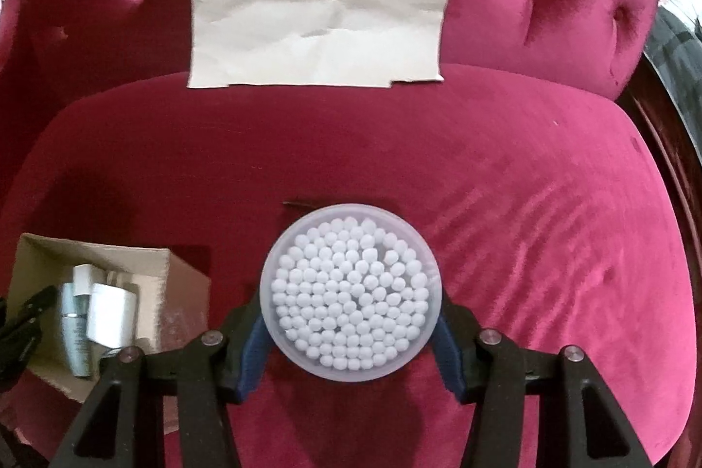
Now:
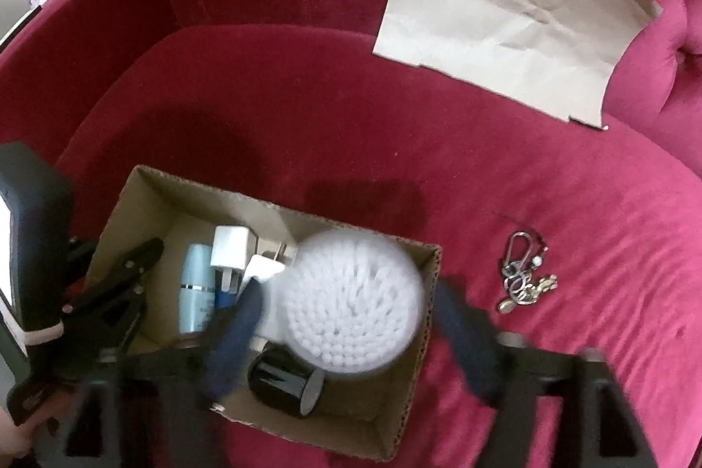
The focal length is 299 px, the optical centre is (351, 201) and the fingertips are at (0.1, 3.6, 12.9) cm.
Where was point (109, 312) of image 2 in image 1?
[11, 338]
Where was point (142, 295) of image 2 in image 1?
[35, 324]
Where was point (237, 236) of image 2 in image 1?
[84, 271]
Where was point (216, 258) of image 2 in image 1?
[75, 291]
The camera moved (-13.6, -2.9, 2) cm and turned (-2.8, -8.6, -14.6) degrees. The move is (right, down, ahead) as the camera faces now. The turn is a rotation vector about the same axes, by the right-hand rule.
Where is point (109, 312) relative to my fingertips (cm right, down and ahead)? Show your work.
In image 1: (11, 338)
Lens distortion: significant, but it mostly cancels in the depth
Corrected for the turn = (11, 338) rotated by (2.8, 8.6, 14.6) degrees = (86, 232)
Disparity in y = 232 - 312 = -80 px
Pixels from centre = 232 - 201 = 31 px
Depth = (focal length * move down - pixels from centre * move ahead) / disparity = (299 * (-2.9) - 31 * 2) / (-80) = (-867.1 - 62) / (-80) = -929.1 / (-80) = 11.6 cm
Right of the camera ~ -13.4 cm
Down from the camera ~ 6.2 cm
Offset = (right, down, depth) - fingertips = (-13.4, 6.2, 11.6) - (0.1, 3.6, 12.9) = (-13.5, 2.6, -1.3) cm
Between the fingers? no
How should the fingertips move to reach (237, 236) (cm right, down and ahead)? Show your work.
In image 1: (84, 271)
Lens distortion: too large to triangulate
Depth ~ 19.6 cm
Right of the camera ~ -7.9 cm
Down from the camera ~ 2.4 cm
Offset = (right, down, depth) - fingertips = (-7.9, 2.4, 19.6) - (0.1, 3.6, 12.9) = (-8.0, -1.2, 6.7) cm
Between the fingers? no
